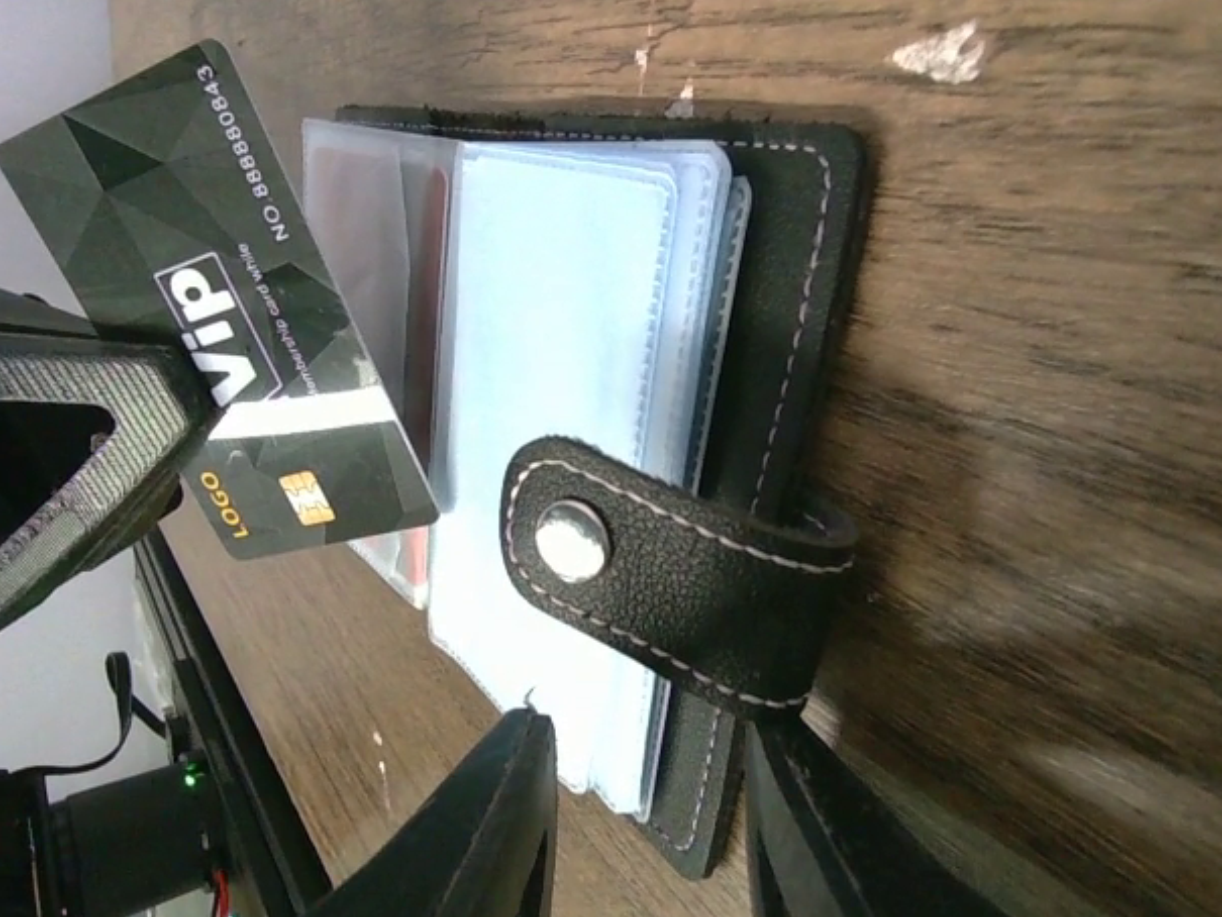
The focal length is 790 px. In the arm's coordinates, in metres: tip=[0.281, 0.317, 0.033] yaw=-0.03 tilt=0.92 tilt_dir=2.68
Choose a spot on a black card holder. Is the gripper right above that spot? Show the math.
Black card holder: pixel (808, 168)
Going straight down, the gripper lands at: (737, 721)
Gap right in the image ≈ 0.012 m
Gap up in the image ≈ 0.068 m
Image right, in the arm's axes = (cos(yaw), sin(yaw)) = (cos(-0.03), sin(-0.03)) = (1.000, -0.030)
Image up, in the arm's axes = (-sin(yaw), cos(yaw)) = (0.030, 1.000)
Move = gap right * image right + gap up * image up = 0.012 * (1.000, -0.030) + 0.068 * (0.030, 1.000) = (0.014, 0.068) m
New position = tip + move = (0.281, 0.317) + (0.014, 0.068) = (0.295, 0.385) m
Distance to move = sqrt(0.014^2 + 0.068^2) = 0.069 m
Lined up (within 0.02 m)? 0.069 >= 0.02, so no
